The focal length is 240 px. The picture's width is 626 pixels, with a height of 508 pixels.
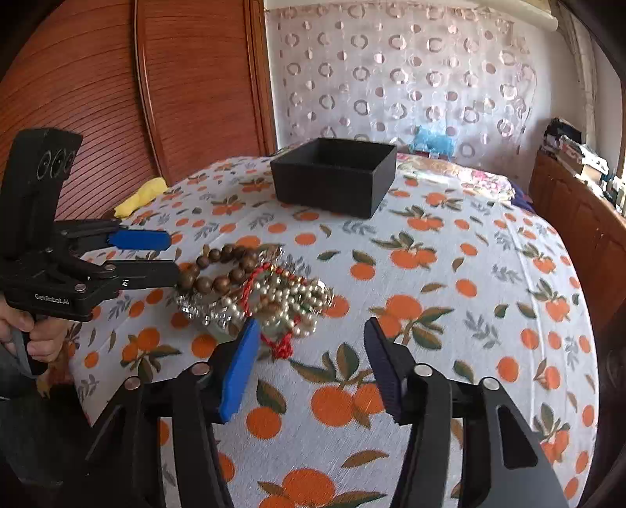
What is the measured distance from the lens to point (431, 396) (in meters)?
0.059

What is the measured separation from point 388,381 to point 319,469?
73 mm

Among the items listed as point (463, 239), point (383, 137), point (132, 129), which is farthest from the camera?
point (383, 137)

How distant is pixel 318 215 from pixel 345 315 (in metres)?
0.139

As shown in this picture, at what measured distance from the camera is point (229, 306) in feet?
0.508

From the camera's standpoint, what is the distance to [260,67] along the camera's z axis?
3.493ft

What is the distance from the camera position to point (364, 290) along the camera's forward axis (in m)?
0.185

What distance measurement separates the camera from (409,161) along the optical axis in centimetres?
120.6

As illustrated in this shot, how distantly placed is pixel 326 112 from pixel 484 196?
2.062 meters

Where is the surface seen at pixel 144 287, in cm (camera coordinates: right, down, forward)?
(-10.5, 1.5, 12.5)

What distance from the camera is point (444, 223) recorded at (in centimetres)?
24.6

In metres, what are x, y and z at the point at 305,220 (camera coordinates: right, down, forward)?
(-0.007, -0.048, 0.268)

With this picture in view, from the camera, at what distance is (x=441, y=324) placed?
0.154 m

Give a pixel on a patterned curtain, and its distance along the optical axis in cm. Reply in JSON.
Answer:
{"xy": [411, 78], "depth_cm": 139.1}

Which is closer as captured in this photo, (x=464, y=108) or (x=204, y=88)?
(x=204, y=88)

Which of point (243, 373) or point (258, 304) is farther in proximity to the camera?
point (258, 304)

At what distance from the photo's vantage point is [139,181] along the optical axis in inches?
29.48

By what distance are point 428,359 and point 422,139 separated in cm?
207.6
